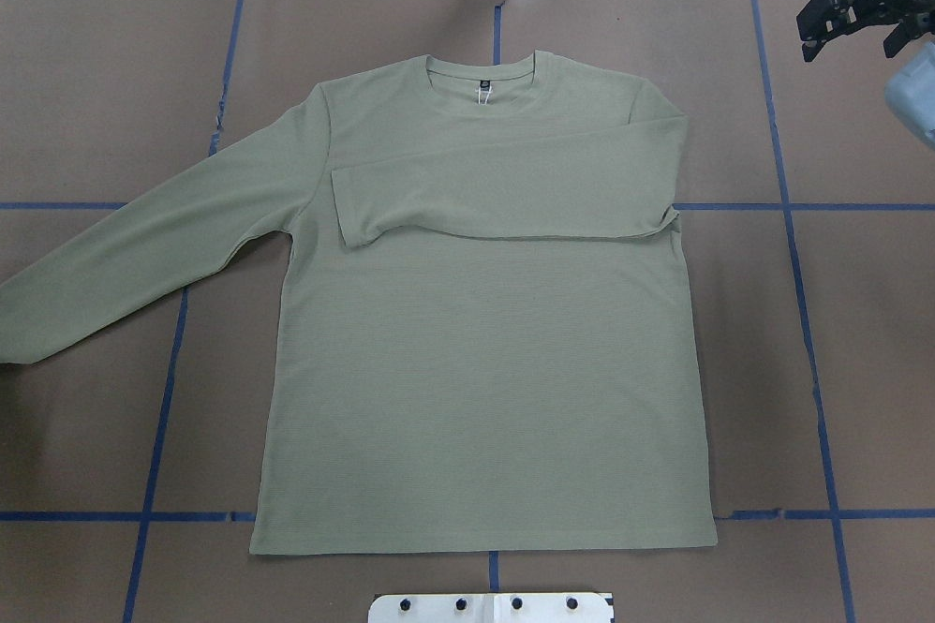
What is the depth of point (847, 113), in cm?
95.3
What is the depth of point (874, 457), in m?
0.789
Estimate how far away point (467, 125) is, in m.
0.935
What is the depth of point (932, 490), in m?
0.770
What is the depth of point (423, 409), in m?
0.798
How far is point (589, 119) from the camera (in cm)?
94.4
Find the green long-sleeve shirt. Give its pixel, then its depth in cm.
(479, 324), 83.4 cm
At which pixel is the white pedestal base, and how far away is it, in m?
(384, 608), 0.709 m
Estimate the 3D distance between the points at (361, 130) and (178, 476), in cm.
50.6
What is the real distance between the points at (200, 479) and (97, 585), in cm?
14.8
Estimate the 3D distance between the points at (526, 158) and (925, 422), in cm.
60.6
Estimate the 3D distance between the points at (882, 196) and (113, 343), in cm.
103.4
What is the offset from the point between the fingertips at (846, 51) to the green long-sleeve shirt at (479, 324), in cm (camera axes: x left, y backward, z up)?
41.0, -11.2, -30.7
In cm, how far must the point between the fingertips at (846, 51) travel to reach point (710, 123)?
24.0
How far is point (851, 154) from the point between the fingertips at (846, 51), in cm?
25.0
